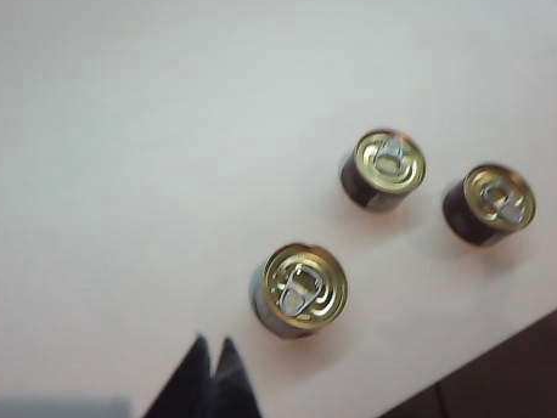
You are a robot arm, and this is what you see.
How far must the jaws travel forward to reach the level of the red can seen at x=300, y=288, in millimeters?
Something like 187 millimeters.
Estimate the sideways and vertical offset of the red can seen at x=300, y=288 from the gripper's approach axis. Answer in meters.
You'd move 0.028 meters right and 0.165 meters down.
